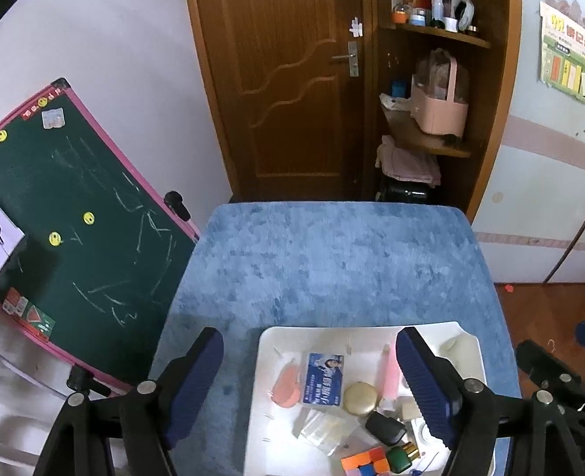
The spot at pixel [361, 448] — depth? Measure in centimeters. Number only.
27.7
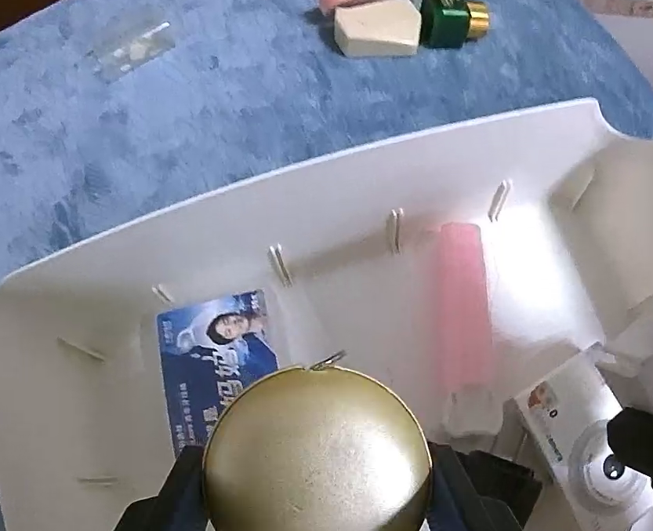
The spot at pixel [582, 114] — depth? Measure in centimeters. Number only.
18.3
